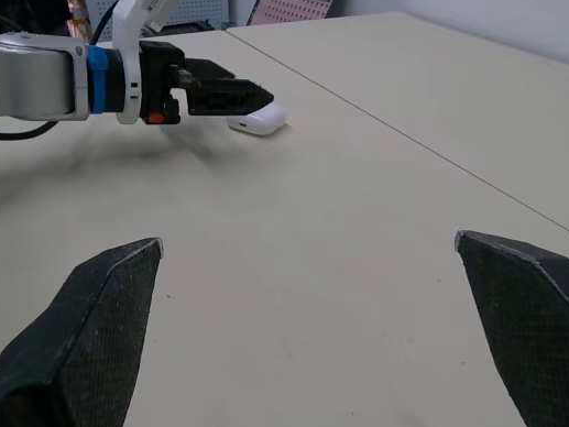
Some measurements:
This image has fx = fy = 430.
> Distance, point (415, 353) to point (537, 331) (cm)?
15.6 centimeters
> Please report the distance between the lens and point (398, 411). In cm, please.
19.6 centimeters
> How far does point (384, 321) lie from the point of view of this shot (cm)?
23.6 centimeters
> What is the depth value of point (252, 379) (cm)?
20.7 centimeters
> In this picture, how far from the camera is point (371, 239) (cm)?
29.2 centimeters
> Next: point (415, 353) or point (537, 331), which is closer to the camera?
Point (537, 331)
